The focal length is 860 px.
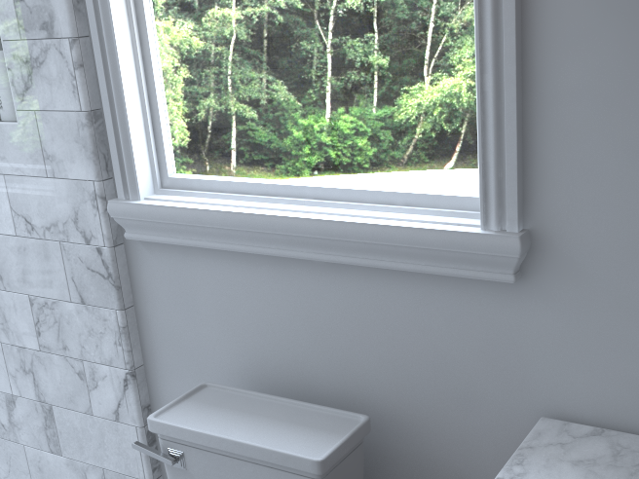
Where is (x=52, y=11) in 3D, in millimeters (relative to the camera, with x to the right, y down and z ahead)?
(-1494, -1278, 5020)

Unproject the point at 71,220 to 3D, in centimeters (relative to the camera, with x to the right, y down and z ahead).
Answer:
(-131, -10, 468)

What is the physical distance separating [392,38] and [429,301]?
12267 millimetres

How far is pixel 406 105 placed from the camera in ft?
44.5

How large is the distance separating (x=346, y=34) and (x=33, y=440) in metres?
10.3

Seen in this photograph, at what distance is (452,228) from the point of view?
1.59 metres

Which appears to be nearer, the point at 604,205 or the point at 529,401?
the point at 604,205

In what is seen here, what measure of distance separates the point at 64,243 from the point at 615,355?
11.9 feet

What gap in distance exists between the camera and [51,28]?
4.99 metres

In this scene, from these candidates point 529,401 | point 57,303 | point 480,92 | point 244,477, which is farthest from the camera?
point 57,303

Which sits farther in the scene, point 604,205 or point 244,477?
point 244,477

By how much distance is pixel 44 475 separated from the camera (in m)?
4.33

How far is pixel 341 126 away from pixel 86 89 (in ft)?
38.9

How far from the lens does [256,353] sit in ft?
6.55

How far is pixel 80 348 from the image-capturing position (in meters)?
4.50

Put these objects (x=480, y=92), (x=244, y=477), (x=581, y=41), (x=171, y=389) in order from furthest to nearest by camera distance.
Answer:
(x=171, y=389) > (x=244, y=477) > (x=480, y=92) > (x=581, y=41)

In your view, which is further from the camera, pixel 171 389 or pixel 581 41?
pixel 171 389

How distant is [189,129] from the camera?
13940mm

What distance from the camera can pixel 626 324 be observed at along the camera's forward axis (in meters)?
1.49

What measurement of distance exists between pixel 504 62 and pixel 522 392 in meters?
0.63

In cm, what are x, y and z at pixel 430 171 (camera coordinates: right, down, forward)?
(36, -22, 279)

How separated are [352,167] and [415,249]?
1223cm

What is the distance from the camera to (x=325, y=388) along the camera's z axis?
1.91m
